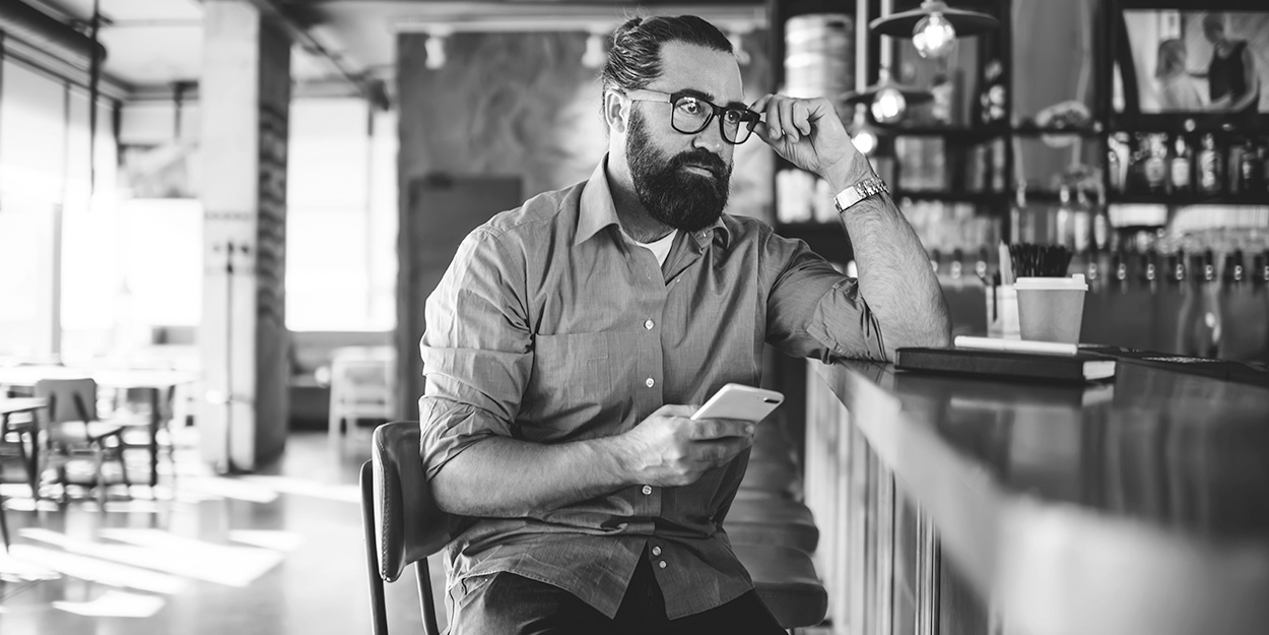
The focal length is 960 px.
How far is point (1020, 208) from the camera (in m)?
4.87
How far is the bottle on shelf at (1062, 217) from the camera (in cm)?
468.8
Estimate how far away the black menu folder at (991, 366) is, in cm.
127.3
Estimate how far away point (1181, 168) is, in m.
4.51
